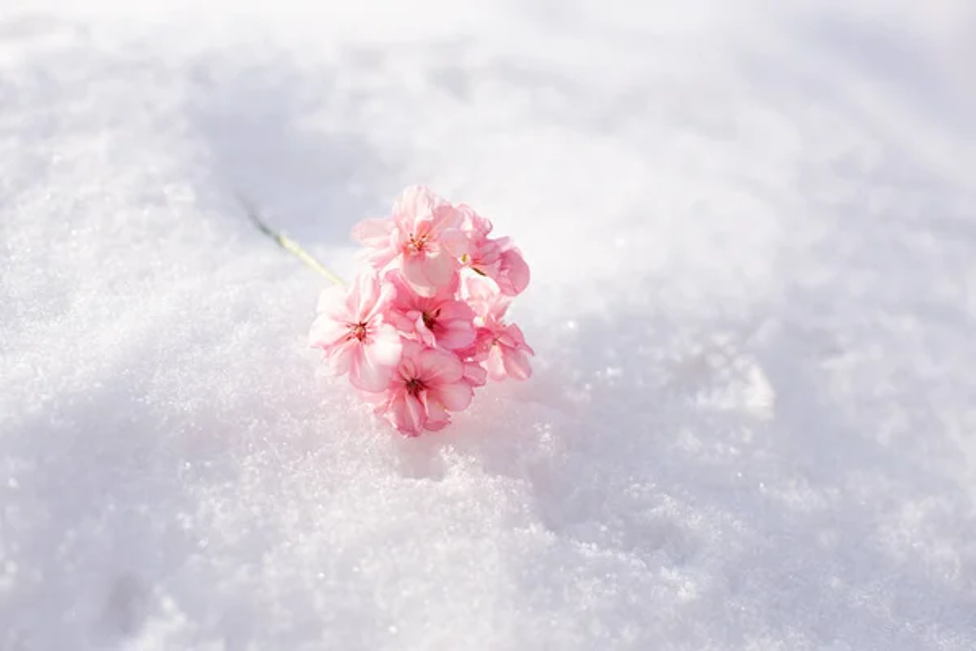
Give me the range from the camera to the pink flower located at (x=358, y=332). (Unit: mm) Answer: It's about 533 millimetres away.
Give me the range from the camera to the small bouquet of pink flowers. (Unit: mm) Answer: It's about 539 millimetres away.
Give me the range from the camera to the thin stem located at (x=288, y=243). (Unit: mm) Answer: It's about 629 millimetres away.
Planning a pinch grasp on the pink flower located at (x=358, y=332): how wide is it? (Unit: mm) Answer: Looks like 33 millimetres.
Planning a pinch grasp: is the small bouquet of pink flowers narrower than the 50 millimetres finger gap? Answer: No.
